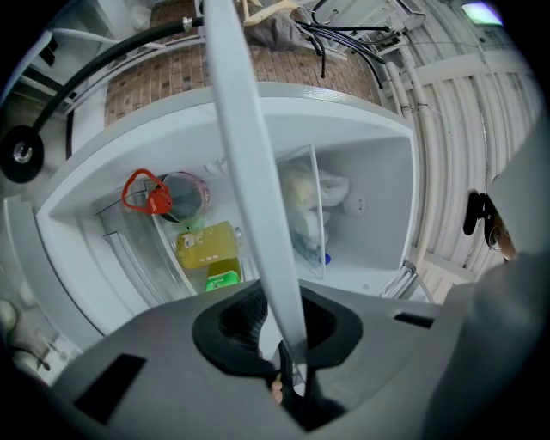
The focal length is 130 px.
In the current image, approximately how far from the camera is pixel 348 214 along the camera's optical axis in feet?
1.564

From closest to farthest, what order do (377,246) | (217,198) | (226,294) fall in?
(226,294), (377,246), (217,198)

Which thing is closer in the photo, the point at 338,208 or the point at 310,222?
the point at 310,222

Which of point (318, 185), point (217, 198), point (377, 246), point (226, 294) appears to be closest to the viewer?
point (226, 294)

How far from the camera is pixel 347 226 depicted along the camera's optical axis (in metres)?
0.494

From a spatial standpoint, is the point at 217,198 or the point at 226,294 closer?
the point at 226,294

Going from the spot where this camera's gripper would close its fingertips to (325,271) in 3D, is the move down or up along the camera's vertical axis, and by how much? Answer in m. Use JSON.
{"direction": "down", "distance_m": 0.124}

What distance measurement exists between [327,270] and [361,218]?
222 mm

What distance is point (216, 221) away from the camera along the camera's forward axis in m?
0.520

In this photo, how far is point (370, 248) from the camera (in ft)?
1.323

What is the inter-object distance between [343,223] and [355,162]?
9.79 inches

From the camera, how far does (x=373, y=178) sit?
0.337 meters

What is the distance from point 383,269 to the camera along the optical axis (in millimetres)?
343

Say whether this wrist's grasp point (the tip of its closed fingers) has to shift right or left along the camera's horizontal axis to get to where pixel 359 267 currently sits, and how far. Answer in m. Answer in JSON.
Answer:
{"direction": "right", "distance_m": 0.283}

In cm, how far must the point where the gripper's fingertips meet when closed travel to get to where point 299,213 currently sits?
38.2

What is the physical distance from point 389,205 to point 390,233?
8.7 centimetres

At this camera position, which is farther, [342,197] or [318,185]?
[342,197]

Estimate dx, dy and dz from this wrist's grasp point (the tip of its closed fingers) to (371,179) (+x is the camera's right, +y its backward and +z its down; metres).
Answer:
(0.294, -0.234, -0.173)

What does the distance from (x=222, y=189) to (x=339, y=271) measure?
1.775 feet

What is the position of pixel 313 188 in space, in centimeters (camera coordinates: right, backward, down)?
(13.1, -43.0, -9.9)

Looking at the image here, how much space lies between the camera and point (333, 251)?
0.508 meters

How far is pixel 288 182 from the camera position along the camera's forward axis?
0.506 metres

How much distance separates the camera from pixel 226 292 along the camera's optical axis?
7.8cm

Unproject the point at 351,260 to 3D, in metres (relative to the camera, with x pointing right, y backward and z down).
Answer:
(0.282, -0.430, 0.162)

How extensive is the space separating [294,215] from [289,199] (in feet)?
0.232

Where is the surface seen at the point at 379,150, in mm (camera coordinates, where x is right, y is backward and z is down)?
(298, -288, -191)

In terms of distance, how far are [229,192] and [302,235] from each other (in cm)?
34.7
